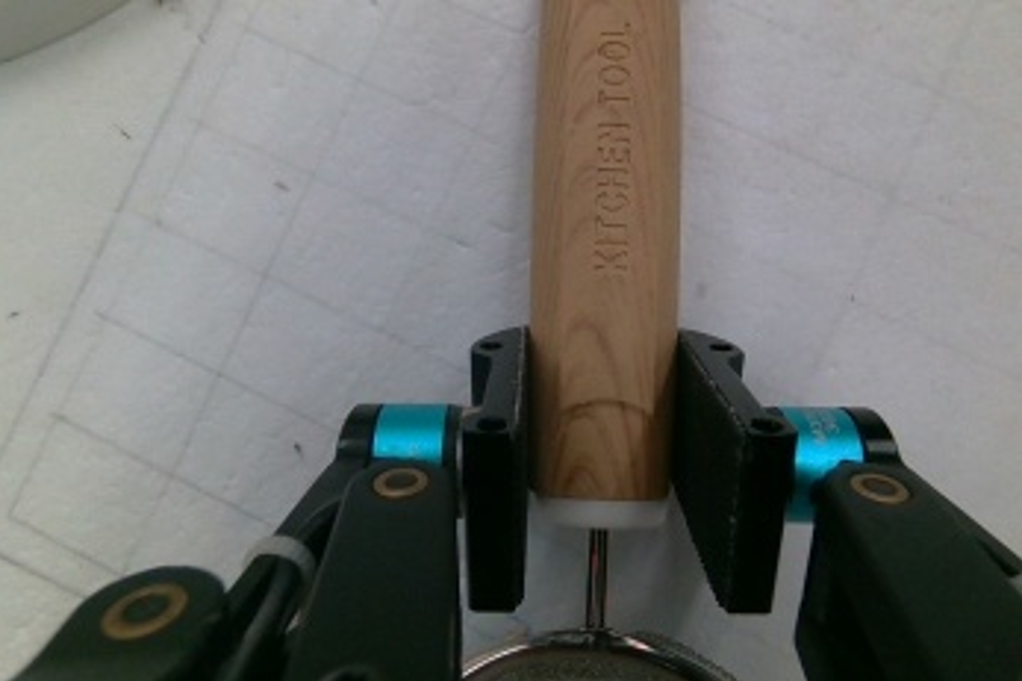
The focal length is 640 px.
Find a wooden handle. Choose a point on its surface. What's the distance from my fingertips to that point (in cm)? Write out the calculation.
Where the fingertips would meet: pixel (593, 396), depth ≈ 11.4 cm
Wooden handle: pixel (611, 95), depth ≈ 8.5 cm
Ahead = object depth - fingertip depth = 8.5 - 11.4 = -2.9 cm
Right of the fingertips ≈ 0.0 cm
Down from the fingertips ≈ -4.2 cm
Total distance = √(ahead² + right² + down²) = √((-2.9)² + 0.0² + (-4.2)²) = 5.1 cm
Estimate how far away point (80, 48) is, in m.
0.117
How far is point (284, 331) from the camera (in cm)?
11.3
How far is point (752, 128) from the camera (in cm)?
11.3
